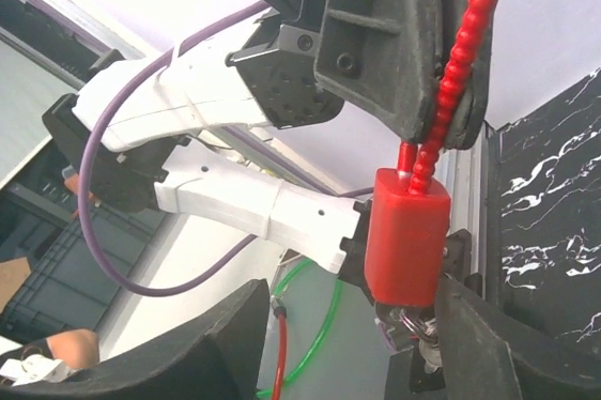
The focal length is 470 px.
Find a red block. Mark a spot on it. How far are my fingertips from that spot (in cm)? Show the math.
Where the fingertips would meet: at (352, 286), depth ≈ 14.9 cm
Red block: at (409, 217), depth ≈ 11.6 cm
Ahead = object depth - fingertip depth = 11.6 - 14.9 = -3.3 cm
Right of the fingertips ≈ 1.5 cm
Down from the fingertips ≈ -2.1 cm
Total distance = sqrt(ahead^2 + right^2 + down^2) = sqrt((-3.3)^2 + 1.5^2 + (-2.1)^2) = 4.2 cm
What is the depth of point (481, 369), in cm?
9.5
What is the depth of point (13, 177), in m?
2.38
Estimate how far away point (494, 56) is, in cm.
62.4
